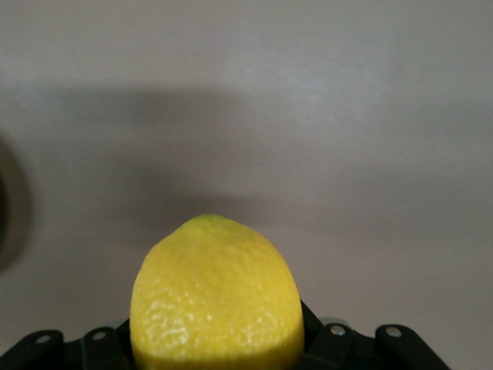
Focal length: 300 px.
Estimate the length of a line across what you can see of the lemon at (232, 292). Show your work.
Actual size ≈ 6.2 cm
Edges: (132, 292), (297, 292)
Apparent size = 297 - 132 = 165 px
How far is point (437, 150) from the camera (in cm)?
27.1
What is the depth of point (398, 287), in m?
0.30
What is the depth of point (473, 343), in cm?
32.2
